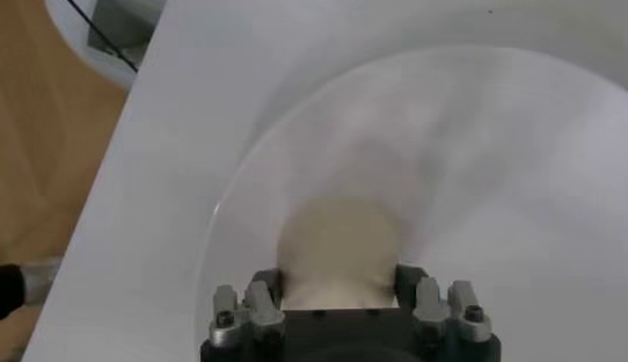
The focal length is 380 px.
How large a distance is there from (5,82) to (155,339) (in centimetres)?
121.3

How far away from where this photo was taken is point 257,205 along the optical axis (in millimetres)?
232

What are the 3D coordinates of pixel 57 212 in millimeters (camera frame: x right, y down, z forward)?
(-720, 90, 1089)

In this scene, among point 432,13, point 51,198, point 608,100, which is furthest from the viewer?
point 51,198

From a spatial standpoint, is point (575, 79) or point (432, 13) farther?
point (432, 13)

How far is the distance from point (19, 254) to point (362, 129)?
1243 millimetres

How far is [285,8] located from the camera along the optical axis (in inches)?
10.12

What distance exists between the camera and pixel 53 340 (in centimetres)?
26.2

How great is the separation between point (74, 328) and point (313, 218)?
0.183 metres

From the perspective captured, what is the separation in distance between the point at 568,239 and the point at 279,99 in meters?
0.203

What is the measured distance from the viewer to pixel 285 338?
0.154m

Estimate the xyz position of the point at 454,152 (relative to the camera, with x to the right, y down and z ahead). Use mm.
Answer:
(87, -17, 233)

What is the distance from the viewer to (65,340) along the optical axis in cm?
26.1

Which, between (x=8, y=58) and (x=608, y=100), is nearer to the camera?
(x=608, y=100)

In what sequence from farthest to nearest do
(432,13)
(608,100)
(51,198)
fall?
(51,198)
(432,13)
(608,100)

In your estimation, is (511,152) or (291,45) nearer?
(511,152)

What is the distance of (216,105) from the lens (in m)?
0.259

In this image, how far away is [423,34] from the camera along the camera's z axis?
247 millimetres

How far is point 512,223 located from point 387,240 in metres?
0.080

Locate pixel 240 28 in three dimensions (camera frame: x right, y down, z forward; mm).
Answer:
(-49, -101, 259)

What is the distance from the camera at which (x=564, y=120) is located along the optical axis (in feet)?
0.716

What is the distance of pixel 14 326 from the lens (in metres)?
1.124

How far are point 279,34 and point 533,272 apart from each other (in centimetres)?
22.3
